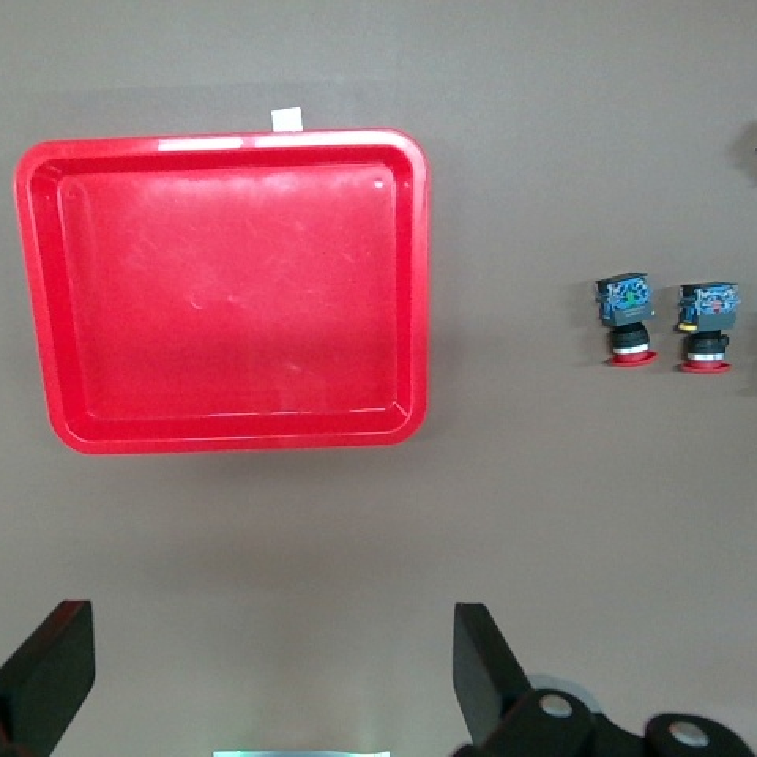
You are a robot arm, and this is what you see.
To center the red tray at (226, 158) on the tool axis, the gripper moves 61 millimetres to the left and 216 millimetres up.
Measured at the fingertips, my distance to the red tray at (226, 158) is 413 millimetres.
